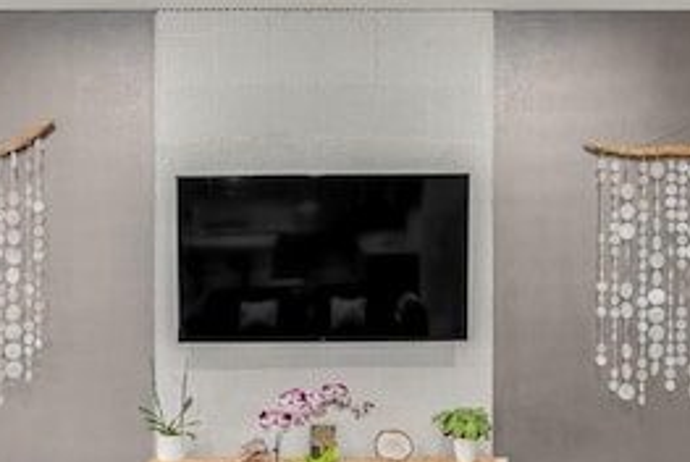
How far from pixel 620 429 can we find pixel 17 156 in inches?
127

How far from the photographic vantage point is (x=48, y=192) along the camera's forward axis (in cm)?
455

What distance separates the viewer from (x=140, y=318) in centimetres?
452

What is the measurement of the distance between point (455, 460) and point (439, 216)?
1.16 meters

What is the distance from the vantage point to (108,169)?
4.57m

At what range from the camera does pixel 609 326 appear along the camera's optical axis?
4.53m

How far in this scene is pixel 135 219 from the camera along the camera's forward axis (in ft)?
14.9

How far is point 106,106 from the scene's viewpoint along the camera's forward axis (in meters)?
4.58

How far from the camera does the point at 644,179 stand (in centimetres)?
456

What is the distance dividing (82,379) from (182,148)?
48.2 inches

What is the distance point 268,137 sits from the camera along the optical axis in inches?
180

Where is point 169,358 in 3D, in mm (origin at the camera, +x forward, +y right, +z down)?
(4491, -855, 622)

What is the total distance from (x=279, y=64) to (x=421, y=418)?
1.86 metres

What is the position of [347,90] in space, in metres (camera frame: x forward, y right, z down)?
(4.57, 0.01, -0.68)

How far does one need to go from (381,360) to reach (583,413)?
102cm

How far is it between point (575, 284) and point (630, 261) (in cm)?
29

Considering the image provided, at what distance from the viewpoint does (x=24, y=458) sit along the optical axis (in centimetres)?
448

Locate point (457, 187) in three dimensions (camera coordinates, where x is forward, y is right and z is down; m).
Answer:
(4.43, 0.54, -0.20)
